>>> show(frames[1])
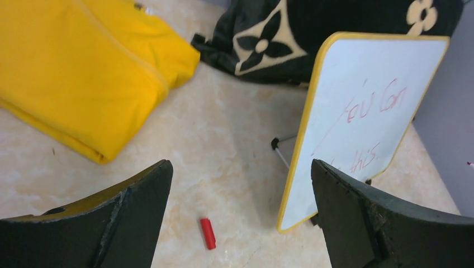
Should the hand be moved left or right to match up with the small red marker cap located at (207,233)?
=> left
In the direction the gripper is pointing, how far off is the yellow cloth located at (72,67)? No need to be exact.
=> 18 centimeters
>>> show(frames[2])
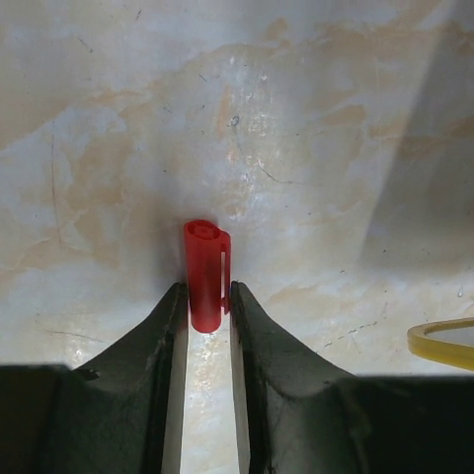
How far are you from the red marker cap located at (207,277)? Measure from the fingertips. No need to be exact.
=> 1 centimeter
